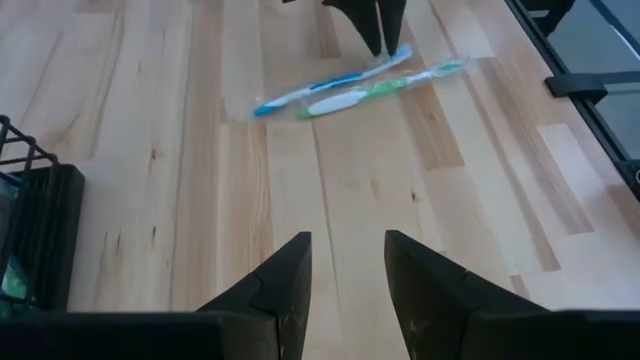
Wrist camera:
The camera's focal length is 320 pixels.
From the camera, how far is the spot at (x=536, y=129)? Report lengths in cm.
31.7 centimetres.
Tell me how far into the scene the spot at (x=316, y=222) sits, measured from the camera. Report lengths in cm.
26.4 centimetres.
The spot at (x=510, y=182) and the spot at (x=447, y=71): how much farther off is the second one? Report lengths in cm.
6.3 centimetres.
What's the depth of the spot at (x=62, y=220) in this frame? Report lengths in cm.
24.3 centimetres.
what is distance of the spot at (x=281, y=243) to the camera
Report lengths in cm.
25.4 centimetres.
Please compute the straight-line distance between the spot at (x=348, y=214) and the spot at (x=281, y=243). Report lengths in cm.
5.9 centimetres.
